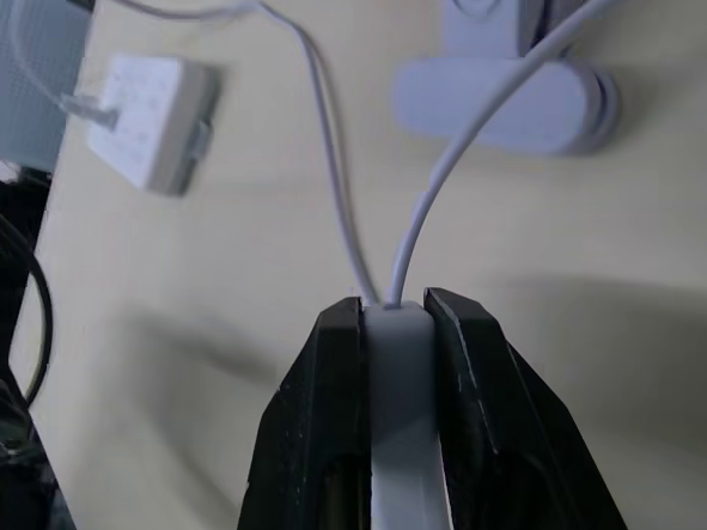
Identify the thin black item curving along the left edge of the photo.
It is a black cable.
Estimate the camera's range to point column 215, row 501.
~0.24 m
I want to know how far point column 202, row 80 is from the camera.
~0.31 m
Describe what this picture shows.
A black two-jawed gripper holds a long white object with white cables at its end above a pale surface, where a white boxy device and a pale rounded object also sit.
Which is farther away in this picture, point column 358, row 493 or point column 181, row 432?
point column 181, row 432
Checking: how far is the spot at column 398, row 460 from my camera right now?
~0.08 m
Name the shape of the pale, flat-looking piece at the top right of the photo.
An elongated shape with rounded ends.
